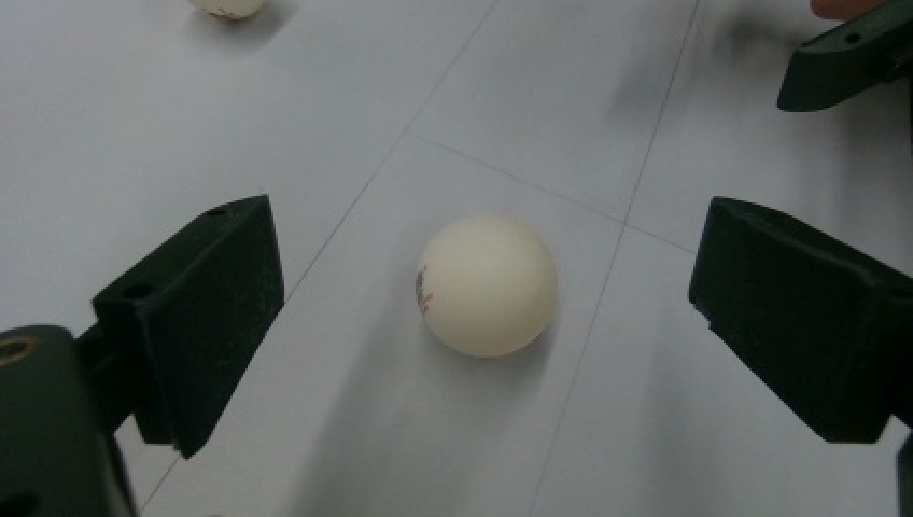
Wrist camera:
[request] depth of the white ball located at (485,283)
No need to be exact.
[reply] 12 cm
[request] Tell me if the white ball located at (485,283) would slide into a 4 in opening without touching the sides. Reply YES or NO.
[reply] YES
